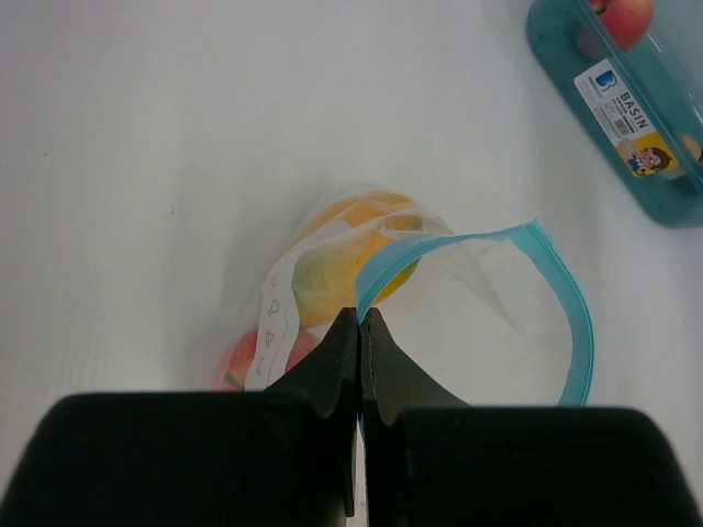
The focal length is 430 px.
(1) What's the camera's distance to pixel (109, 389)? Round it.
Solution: 27 centimeters
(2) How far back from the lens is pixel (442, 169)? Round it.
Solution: 39 centimeters
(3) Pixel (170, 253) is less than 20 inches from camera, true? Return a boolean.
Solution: true
